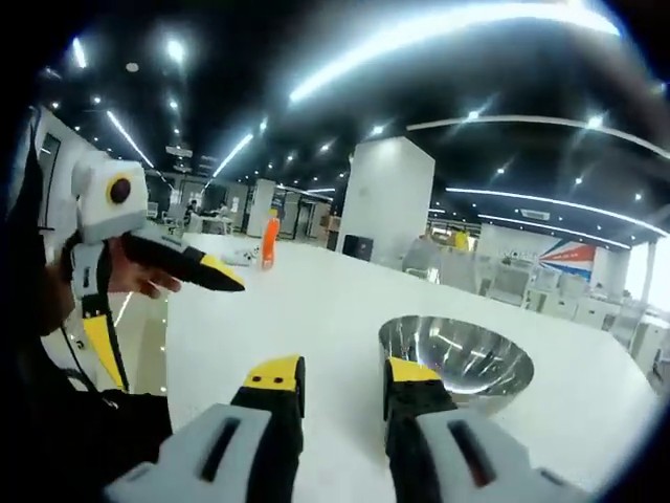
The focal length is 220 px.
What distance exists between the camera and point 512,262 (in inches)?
71.75

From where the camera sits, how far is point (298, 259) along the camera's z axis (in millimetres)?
1192

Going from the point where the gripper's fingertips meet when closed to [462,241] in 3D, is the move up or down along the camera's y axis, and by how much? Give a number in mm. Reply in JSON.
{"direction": "up", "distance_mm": 199}

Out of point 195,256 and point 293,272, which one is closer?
point 195,256

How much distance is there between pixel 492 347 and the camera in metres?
0.241

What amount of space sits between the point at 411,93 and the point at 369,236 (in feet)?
7.177

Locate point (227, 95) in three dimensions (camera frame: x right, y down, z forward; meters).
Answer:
(-1.968, -2.644, 2.608)

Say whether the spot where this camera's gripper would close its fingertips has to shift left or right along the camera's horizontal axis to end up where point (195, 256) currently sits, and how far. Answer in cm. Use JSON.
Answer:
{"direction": "left", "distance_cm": 16.1}

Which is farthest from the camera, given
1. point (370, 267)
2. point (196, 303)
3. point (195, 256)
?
point (370, 267)

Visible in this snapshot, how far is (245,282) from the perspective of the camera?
60.3cm

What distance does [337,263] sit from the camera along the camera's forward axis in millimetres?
1302

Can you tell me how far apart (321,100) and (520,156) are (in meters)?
3.474

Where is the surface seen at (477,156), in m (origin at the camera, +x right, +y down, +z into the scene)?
(2.475, -1.800, 3.282)

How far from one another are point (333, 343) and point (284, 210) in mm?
5933

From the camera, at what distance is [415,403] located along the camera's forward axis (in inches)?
2.50

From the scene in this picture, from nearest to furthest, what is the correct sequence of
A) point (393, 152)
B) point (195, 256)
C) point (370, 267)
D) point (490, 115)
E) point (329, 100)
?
point (195, 256) → point (370, 267) → point (490, 115) → point (329, 100) → point (393, 152)

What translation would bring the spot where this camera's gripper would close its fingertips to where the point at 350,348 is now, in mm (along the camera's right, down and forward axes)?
(-2, 112, 236)

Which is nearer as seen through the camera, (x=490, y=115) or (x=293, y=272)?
(x=293, y=272)

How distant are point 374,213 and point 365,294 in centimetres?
270.4

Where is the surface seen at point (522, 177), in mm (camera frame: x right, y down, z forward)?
(3667, -1560, 3245)

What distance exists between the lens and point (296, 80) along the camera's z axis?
231.1cm

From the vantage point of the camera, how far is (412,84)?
205.5 cm

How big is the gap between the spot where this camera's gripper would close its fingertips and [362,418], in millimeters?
150

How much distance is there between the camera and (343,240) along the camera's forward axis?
11.883 feet

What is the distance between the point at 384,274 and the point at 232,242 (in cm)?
98.1

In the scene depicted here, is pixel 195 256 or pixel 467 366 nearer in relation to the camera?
pixel 195 256
